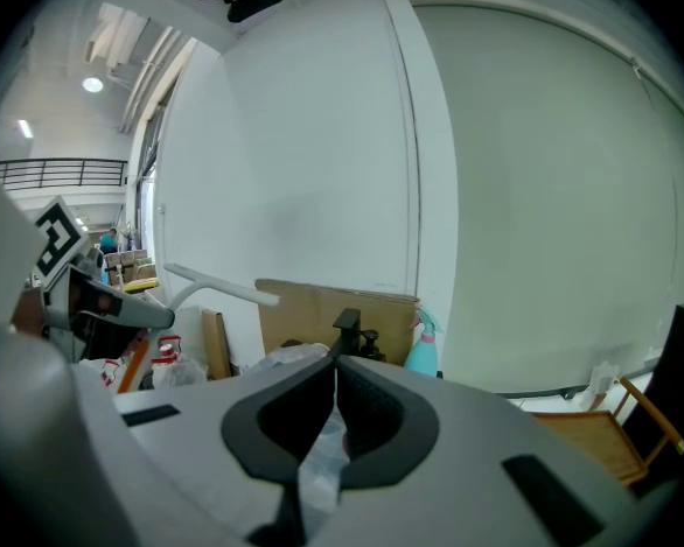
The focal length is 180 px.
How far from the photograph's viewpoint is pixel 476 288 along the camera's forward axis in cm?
51.9

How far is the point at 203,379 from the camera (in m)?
0.626

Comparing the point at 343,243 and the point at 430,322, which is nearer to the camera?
the point at 430,322

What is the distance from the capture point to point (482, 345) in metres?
0.529

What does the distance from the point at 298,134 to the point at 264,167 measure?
0.586 ft

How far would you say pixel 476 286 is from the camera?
51.8 centimetres

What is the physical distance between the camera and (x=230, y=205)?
26.95 inches

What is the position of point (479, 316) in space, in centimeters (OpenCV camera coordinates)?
(48.8, 15.4, 52.6)

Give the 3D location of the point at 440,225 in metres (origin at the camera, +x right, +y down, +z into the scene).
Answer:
(0.243, -0.118, 0.394)

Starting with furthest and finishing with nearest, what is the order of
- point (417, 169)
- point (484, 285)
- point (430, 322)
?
1. point (484, 285)
2. point (417, 169)
3. point (430, 322)

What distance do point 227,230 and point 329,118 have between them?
626mm

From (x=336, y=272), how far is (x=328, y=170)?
316 millimetres

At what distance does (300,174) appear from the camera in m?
0.533

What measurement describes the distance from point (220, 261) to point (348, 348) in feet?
2.473

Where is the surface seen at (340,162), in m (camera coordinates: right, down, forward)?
(-0.005, -0.334, 0.480)

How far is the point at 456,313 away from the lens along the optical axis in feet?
1.817

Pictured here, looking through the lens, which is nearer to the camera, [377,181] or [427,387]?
[427,387]

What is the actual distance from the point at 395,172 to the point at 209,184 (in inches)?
35.80

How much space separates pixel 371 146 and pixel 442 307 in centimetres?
48.8

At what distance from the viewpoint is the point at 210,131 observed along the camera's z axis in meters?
0.702

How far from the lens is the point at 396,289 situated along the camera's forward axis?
0.480 m

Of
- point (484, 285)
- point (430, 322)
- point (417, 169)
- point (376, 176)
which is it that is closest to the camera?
point (430, 322)

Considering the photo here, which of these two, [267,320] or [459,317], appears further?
[267,320]
